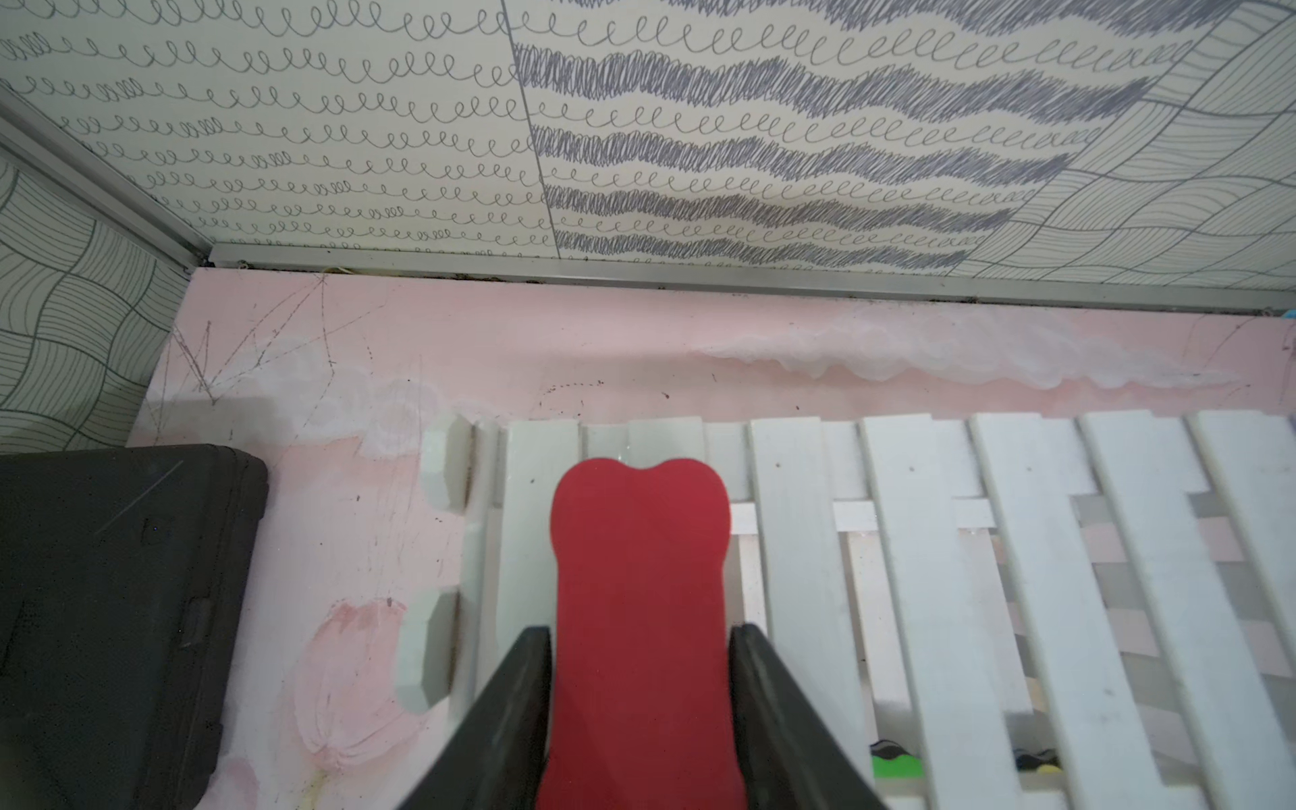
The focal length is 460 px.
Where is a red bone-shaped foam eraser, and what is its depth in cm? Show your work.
Pixel: (641, 744)
Endpoints: (556, 634), (725, 634)
Size in the image = 725 - 556 = 169 px
Actual size: about 3.1 cm
Depth = focal length * actual size / size in the image = 460 * 3.1 / 169 = 8.4 cm
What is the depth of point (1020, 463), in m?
0.12
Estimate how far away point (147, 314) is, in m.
0.46
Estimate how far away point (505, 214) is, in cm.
42.6
